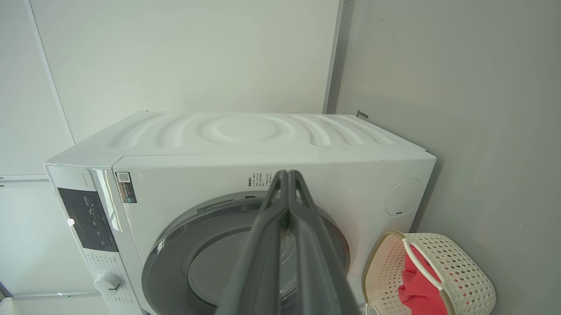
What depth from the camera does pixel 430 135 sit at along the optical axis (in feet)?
1.915

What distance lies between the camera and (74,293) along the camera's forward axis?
3.721ft

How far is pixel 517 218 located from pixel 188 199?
609 millimetres

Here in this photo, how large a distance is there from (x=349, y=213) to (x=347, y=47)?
74.3cm

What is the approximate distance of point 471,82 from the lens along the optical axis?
473 millimetres

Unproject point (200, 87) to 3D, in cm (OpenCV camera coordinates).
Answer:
(-32.2, -34.5, 88.4)

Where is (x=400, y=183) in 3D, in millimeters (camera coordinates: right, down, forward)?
(260, 27, 463)

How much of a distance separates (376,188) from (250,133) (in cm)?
32.8

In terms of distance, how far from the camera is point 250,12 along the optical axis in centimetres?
78.9

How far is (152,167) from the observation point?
37.8cm

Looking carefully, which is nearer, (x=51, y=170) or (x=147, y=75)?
(x=51, y=170)

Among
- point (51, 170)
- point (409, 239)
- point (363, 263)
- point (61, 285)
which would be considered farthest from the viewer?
point (61, 285)

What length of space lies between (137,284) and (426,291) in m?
0.611

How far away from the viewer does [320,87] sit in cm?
95.0

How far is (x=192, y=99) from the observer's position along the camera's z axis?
0.901m

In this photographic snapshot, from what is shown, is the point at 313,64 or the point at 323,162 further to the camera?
the point at 313,64

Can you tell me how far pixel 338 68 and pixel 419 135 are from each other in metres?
0.491

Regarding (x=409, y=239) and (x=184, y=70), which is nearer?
(x=409, y=239)

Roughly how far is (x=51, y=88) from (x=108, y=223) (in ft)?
2.482

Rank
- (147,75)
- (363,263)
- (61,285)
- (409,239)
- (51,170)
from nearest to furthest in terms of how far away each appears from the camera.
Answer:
(51,170) → (409,239) → (363,263) → (147,75) → (61,285)

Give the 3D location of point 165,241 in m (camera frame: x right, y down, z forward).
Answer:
(-0.212, 0.131, 0.399)

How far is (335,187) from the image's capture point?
45.3cm

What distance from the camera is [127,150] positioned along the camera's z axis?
1.422ft
